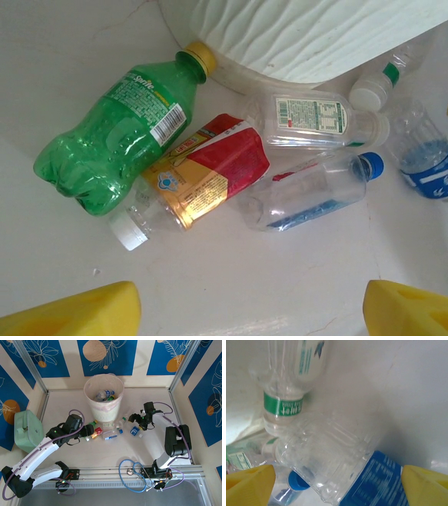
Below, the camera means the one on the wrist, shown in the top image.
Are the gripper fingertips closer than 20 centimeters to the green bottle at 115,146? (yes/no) Yes
